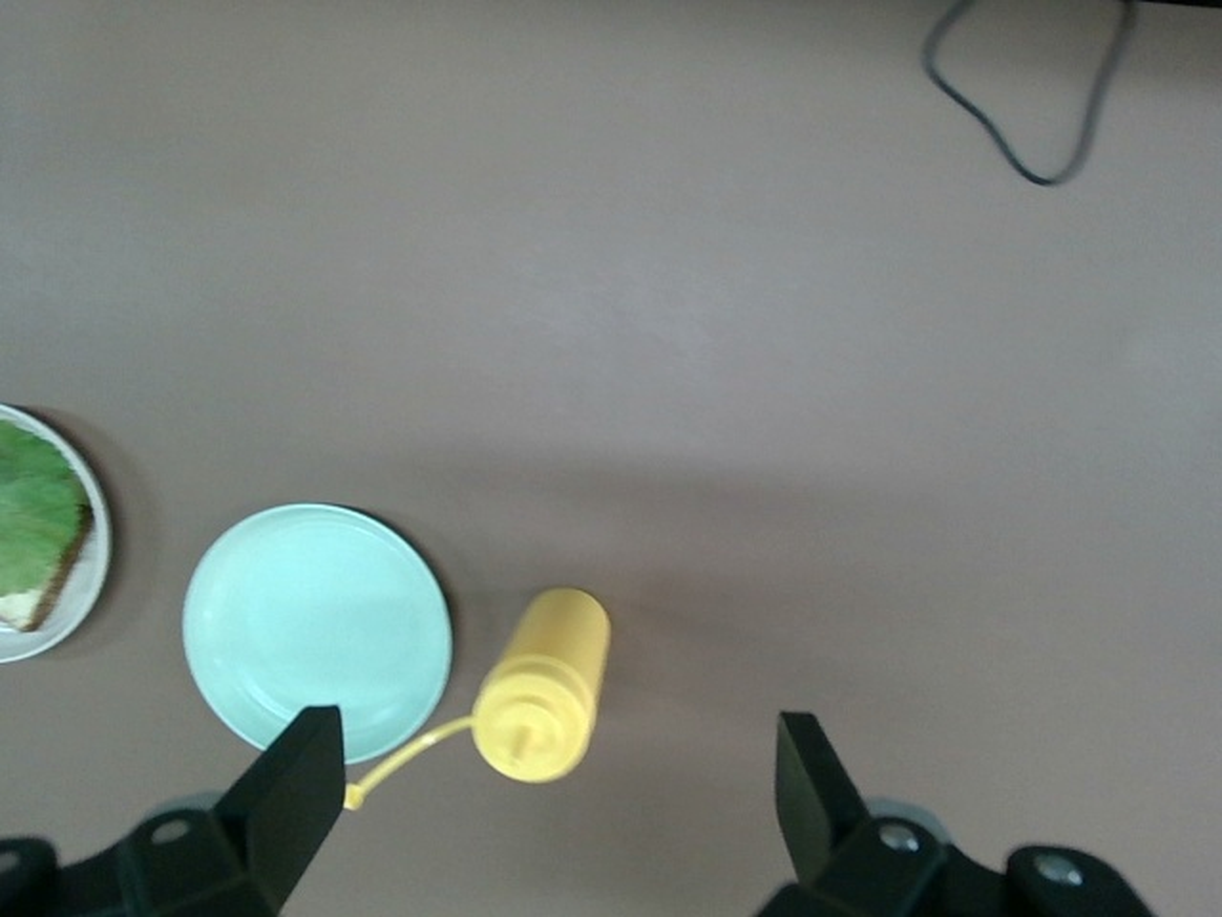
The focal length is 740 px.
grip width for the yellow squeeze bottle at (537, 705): 2.3 in.
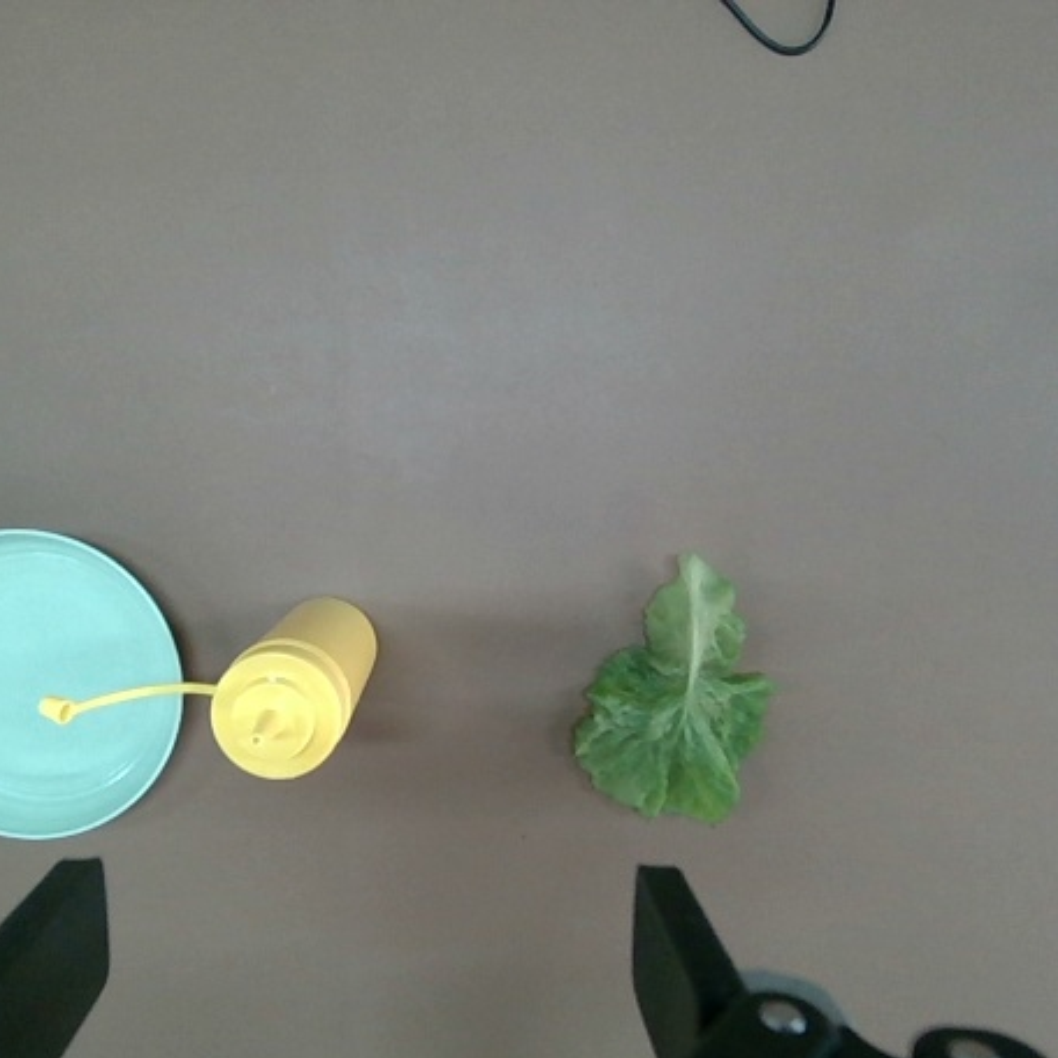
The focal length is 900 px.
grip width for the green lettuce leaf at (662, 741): 4.2 in.
